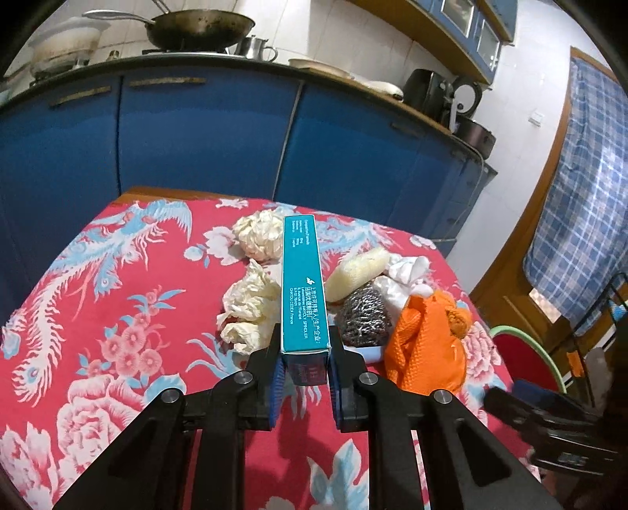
* **viewer distance to the spot at (298,251) (m):** 0.12
* **the spot at (481,157) depth beyond the spot at (152,241) (m):** 0.60
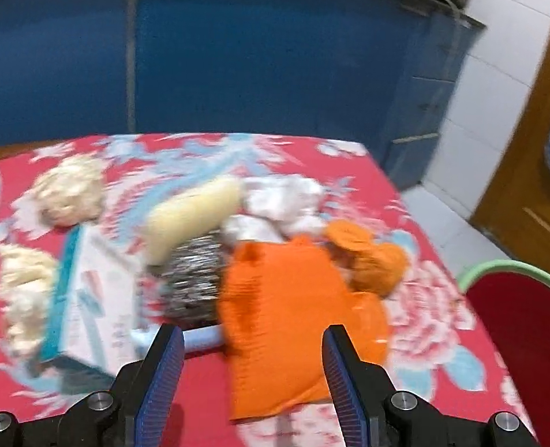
* **viewer distance to the spot at (100,130) (m):** 0.55
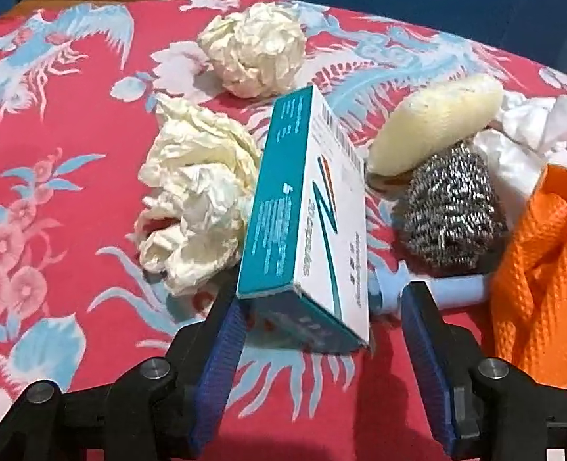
* **viewer distance to the spot at (46,73) (m):** 0.22
